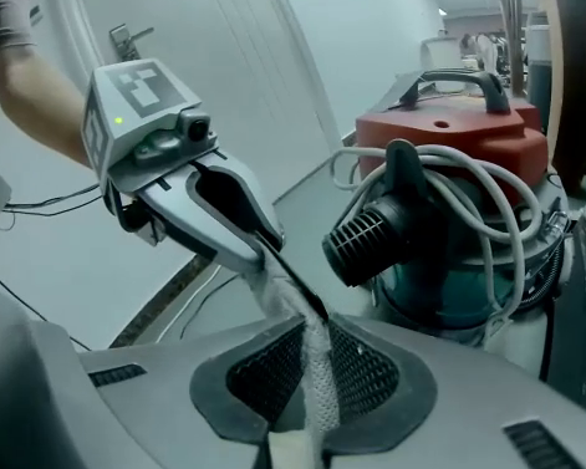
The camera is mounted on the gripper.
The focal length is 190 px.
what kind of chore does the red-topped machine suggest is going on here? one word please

cleaning

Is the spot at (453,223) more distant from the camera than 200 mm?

no

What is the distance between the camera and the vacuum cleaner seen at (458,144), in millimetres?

98

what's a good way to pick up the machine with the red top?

lift it by the dark handle on top, and keep the loops of grey cord from snagging.

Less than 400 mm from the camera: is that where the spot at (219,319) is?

no

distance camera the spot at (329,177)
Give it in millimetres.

1045

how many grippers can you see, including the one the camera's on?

there are two grippers in view.

